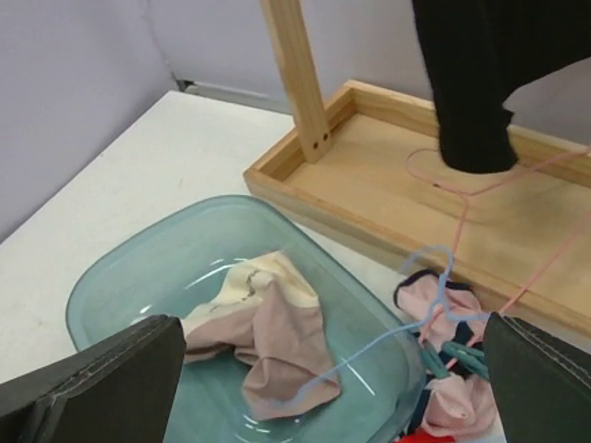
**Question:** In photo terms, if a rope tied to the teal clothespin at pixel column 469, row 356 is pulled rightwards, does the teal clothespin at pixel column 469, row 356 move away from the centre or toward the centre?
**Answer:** away from the centre

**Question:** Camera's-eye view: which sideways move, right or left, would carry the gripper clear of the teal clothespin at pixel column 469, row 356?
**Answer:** left

